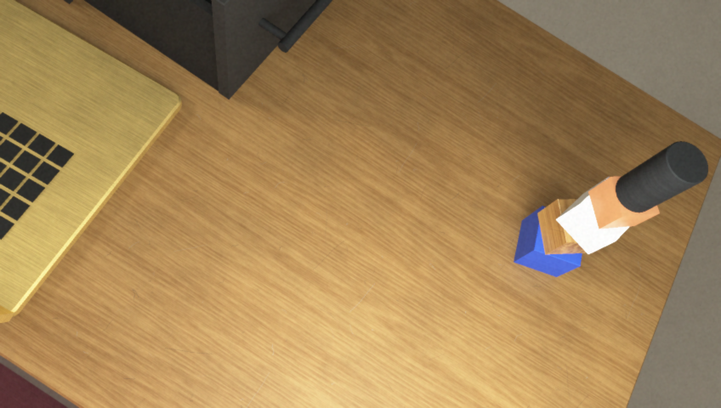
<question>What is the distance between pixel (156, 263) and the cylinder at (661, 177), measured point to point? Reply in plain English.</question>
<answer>Looks like 40.2 cm.</answer>
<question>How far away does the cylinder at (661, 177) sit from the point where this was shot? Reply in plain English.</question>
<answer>Around 39.3 cm.</answer>
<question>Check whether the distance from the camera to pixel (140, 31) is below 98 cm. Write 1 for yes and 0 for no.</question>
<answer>1</answer>
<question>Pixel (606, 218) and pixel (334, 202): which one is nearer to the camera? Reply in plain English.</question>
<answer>I'd say pixel (606, 218).</answer>
